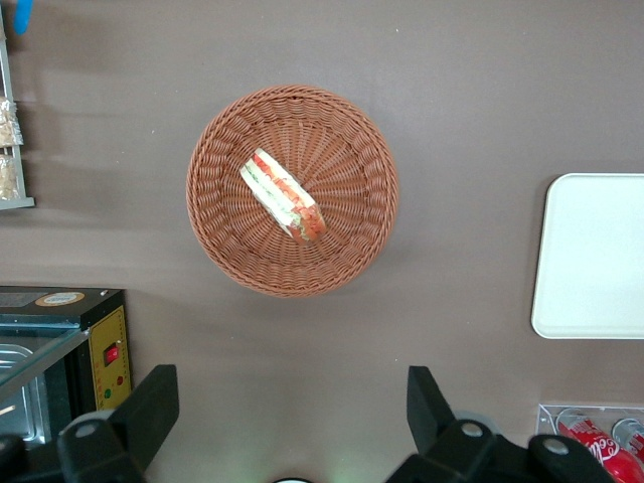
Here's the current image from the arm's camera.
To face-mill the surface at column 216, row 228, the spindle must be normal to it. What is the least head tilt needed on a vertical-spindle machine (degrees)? 62°
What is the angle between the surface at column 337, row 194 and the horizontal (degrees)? 0°
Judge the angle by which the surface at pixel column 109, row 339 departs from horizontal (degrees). 89°
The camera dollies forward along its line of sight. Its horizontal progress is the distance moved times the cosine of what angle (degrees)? 78°
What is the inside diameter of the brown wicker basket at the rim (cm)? 27.3 centimetres
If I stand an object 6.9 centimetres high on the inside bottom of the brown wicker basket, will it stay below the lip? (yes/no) No
